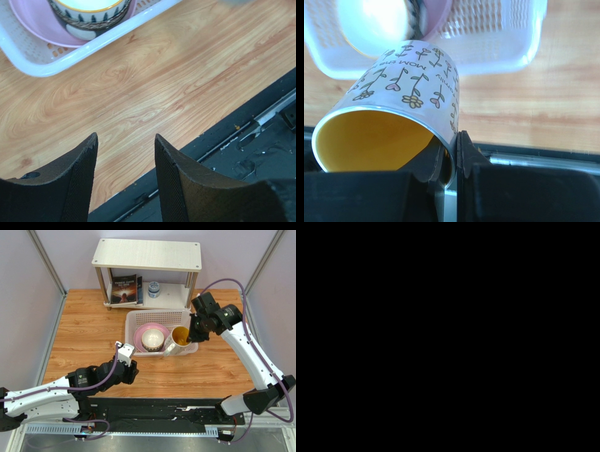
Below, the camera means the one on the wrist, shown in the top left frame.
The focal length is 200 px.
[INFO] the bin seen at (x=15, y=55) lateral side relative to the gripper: left
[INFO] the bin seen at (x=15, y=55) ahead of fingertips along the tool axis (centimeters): 10.4
